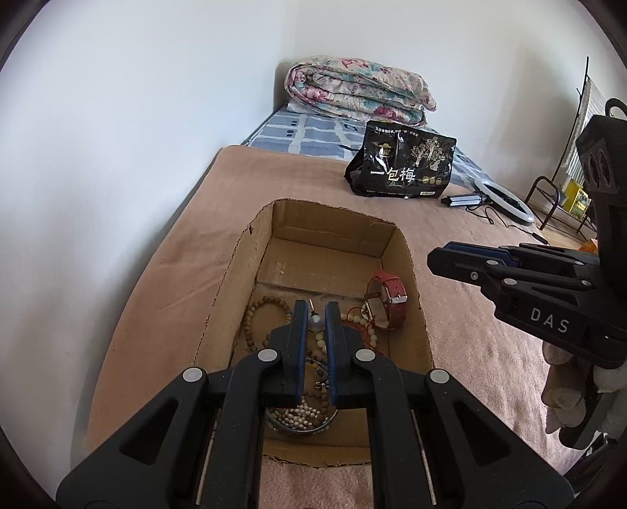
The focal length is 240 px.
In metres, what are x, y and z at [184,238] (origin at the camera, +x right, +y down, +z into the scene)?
(-0.180, -0.012, 0.303)

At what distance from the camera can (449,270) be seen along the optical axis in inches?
5.42

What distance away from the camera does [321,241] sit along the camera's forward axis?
0.320 metres

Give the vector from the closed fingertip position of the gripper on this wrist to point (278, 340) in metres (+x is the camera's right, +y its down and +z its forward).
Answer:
(-0.014, 0.002, -0.040)

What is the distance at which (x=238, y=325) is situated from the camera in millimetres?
216

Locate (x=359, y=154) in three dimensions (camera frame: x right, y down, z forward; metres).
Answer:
(0.085, -0.175, 0.427)

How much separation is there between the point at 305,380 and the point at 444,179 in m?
0.499

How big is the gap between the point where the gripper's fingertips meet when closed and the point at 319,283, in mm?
148

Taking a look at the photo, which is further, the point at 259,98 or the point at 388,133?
the point at 259,98

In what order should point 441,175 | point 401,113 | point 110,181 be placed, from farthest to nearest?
point 401,113 > point 441,175 > point 110,181

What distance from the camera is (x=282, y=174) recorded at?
1.569 feet

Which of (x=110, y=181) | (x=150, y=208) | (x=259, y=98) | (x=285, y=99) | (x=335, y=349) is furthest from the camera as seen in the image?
(x=285, y=99)

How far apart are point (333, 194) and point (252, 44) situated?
0.543 m

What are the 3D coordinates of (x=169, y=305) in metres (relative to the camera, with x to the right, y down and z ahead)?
(-0.158, 0.065, 0.226)

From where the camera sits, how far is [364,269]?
0.306 metres

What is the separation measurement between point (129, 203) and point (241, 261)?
0.172 meters

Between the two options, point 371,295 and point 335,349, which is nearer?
point 335,349

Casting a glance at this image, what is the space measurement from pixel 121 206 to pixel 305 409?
0.959ft

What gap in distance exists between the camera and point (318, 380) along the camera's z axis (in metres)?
0.193

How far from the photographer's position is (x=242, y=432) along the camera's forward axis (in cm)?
4.5

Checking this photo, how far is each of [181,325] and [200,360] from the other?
8.9cm

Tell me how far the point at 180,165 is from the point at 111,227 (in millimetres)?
185

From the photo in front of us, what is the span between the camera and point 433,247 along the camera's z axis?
14.64 inches

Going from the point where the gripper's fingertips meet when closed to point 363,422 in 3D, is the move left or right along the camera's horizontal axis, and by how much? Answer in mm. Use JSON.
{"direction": "right", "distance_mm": 44}

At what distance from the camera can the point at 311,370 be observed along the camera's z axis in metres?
0.200

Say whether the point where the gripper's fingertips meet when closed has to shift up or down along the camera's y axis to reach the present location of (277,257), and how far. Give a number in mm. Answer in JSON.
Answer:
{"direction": "up", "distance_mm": 22}

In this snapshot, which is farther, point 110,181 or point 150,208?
point 150,208
